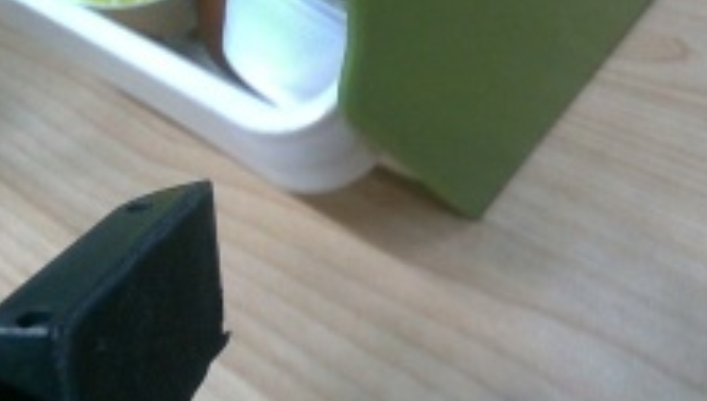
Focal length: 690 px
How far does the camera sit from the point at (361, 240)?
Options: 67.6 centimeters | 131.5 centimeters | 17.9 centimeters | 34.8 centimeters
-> 17.9 centimeters
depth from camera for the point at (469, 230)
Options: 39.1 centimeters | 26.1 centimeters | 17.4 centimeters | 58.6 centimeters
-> 17.4 centimeters
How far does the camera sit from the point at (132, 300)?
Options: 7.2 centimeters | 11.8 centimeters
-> 7.2 centimeters
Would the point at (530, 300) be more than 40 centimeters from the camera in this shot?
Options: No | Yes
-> No
